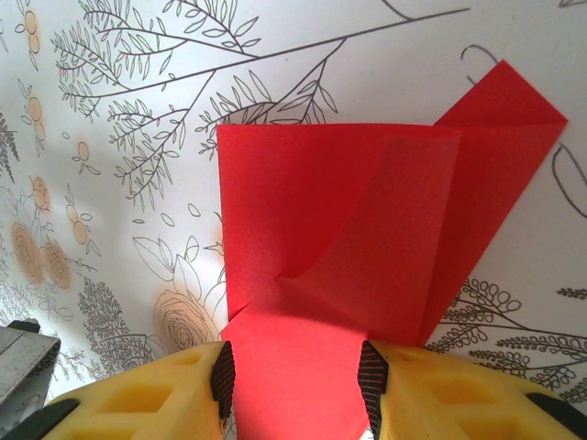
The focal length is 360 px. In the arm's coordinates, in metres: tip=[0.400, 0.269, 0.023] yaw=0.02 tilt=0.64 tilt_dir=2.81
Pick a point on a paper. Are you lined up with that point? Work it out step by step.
Paper: at (367, 230)
Where the gripper would land if it went straight down: (314, 343)
Offset right in the image ≈ 0.016 m
Offset up in the image ≈ 0.035 m
Image right, in the arm's axes = (cos(yaw), sin(yaw)) = (cos(0.02), sin(0.02)) = (1.000, 0.020)
Image up, in the arm's axes = (-sin(yaw), cos(yaw)) = (-0.020, 1.000)
Move = offset right * image right + offset up * image up = 0.016 * (1.000, 0.020) + 0.035 * (-0.020, 1.000) = (0.015, 0.035) m
New position = tip + move = (0.400, 0.269) + (0.015, 0.035) = (0.415, 0.304) m
Distance to move = sqrt(0.015^2 + 0.035^2) = 0.038 m
Lined up (within 0.02 m)? 0.038 >= 0.02, so no
